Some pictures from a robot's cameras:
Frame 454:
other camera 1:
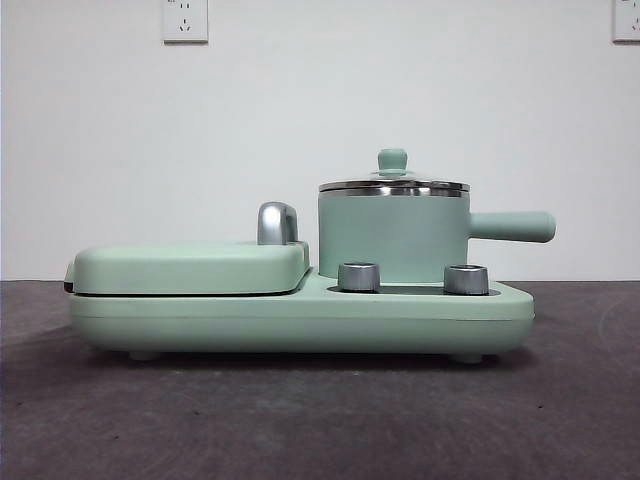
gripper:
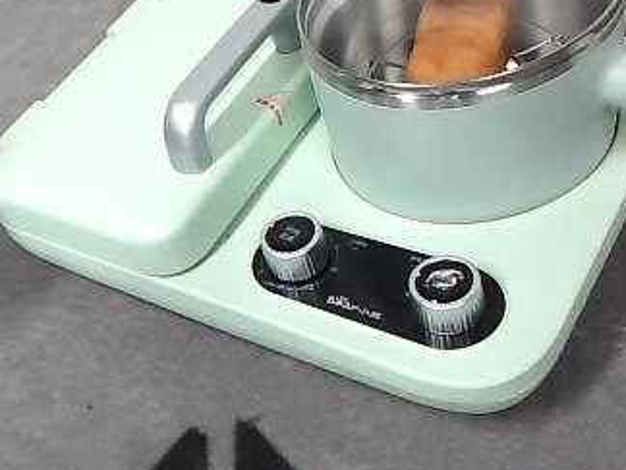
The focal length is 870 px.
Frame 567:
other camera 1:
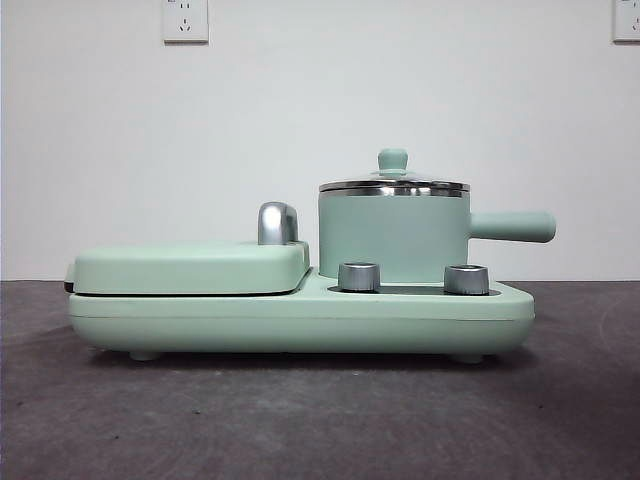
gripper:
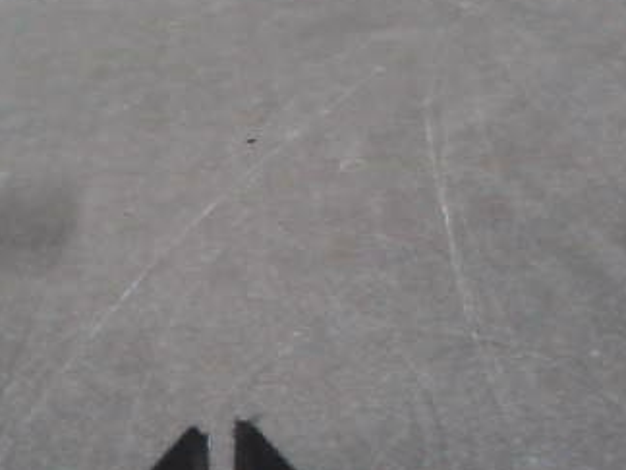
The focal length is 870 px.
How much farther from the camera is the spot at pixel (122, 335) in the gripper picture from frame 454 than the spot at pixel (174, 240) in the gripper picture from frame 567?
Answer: 15.4 cm
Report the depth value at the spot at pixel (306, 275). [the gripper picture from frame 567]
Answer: 35.4 cm
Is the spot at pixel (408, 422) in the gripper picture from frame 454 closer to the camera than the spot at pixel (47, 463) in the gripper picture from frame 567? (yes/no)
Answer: No
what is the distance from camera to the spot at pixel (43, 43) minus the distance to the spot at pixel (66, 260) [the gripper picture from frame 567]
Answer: 20.7 cm
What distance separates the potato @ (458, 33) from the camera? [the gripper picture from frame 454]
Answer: 44.1 cm
